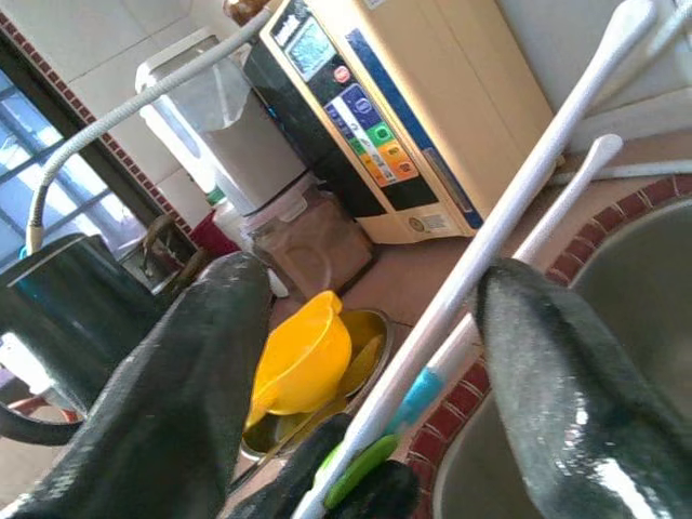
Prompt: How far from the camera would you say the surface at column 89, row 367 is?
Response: About 0.482 m.

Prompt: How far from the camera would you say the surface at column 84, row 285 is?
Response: About 0.485 m.

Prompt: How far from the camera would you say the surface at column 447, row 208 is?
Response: About 0.409 m.

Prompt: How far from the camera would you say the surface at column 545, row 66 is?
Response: About 0.429 m.

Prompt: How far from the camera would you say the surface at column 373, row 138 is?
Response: About 0.414 m.

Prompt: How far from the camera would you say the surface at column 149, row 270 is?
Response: About 0.706 m.

